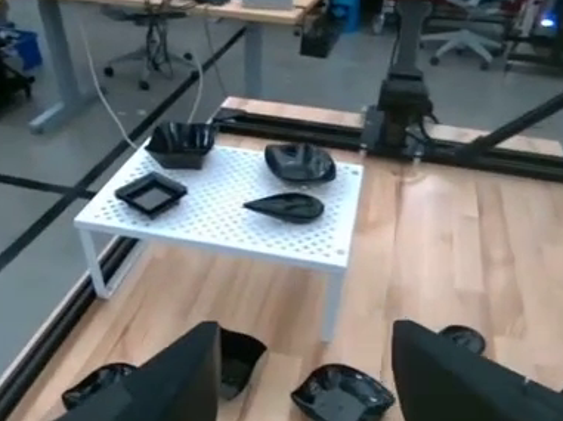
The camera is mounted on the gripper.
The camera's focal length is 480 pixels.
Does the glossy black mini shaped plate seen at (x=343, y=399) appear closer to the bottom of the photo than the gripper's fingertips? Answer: Yes.
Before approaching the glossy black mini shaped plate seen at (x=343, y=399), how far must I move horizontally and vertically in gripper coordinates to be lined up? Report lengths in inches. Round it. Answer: The gripper should go 3 in right and 10 in down.
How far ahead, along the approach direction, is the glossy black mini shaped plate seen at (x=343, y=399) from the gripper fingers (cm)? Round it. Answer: Approximately 33 cm.
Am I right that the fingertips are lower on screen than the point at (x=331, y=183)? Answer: Yes.
